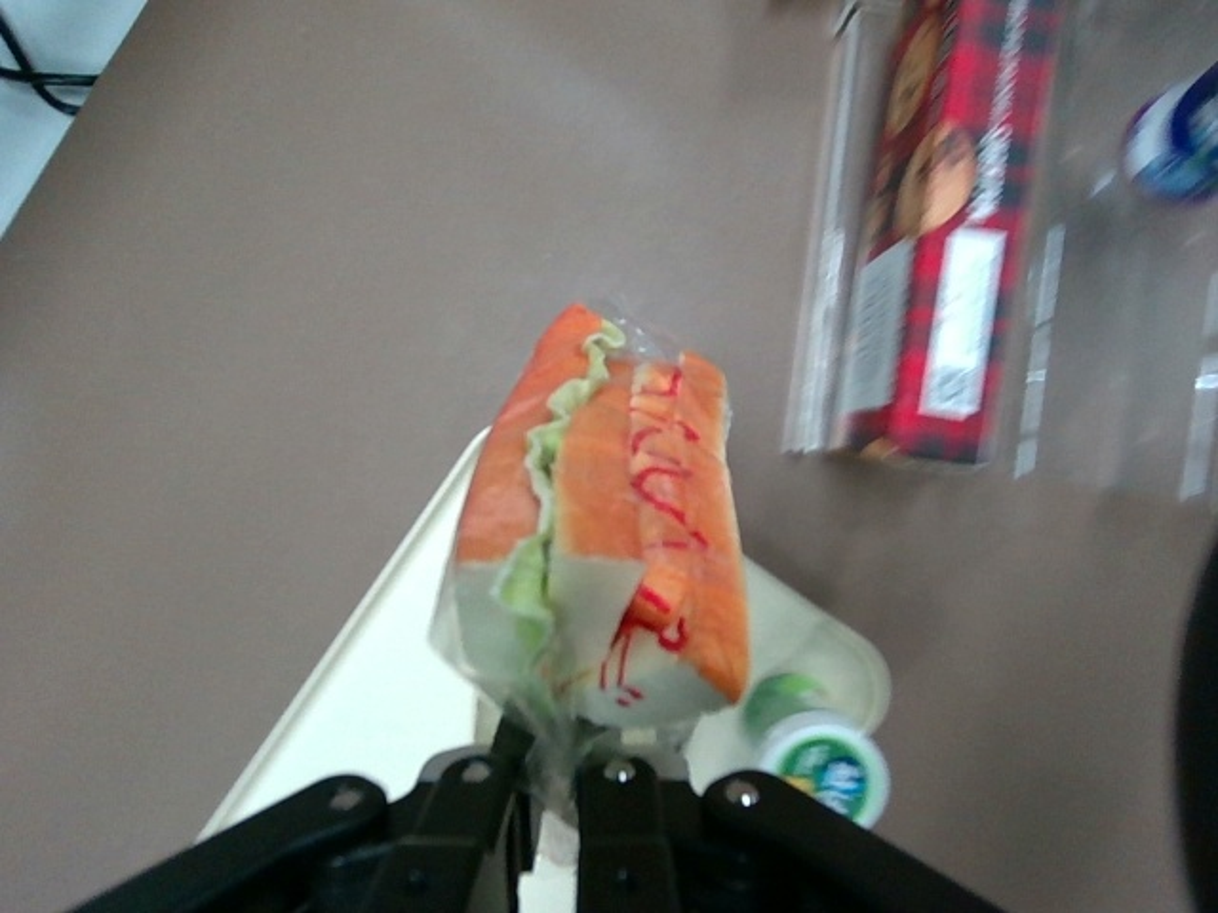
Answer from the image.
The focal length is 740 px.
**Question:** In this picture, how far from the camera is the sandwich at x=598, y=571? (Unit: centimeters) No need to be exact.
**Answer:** Close to 12 centimeters.

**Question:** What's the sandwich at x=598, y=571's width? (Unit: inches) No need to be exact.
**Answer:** I'd estimate 2 inches.

